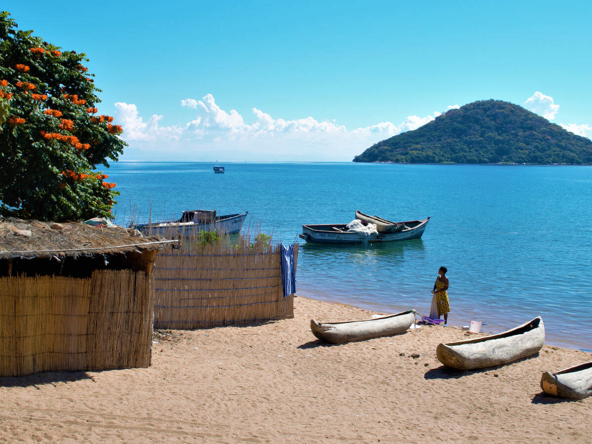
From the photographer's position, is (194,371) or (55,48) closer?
(194,371)

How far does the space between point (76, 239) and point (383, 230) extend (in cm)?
2353

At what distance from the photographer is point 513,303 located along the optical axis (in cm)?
1756

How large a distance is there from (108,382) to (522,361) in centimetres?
752

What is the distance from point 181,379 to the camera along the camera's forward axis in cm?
825

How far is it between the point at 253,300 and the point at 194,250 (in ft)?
5.93

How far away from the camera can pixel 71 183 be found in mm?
12250

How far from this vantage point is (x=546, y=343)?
1298 cm

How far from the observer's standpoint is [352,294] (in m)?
18.1

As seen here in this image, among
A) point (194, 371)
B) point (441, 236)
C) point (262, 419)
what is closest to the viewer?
point (262, 419)

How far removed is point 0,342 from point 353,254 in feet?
68.1

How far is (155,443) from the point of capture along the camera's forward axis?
6.00 metres

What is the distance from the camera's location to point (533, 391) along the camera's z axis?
8694 mm

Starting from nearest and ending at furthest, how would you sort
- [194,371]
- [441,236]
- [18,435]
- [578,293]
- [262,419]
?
[18,435]
[262,419]
[194,371]
[578,293]
[441,236]

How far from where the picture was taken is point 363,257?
25967 mm

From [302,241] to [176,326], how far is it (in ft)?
66.1

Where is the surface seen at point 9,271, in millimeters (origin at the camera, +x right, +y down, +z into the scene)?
(-4035, 699, 7323)

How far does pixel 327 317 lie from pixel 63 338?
7201 mm

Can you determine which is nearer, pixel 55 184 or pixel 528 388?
pixel 528 388

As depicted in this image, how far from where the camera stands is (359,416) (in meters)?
7.41

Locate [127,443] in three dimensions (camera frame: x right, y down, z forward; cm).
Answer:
(-191, 251, 593)

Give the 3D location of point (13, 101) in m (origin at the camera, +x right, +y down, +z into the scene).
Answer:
(-6.17, -2.62, 11.33)
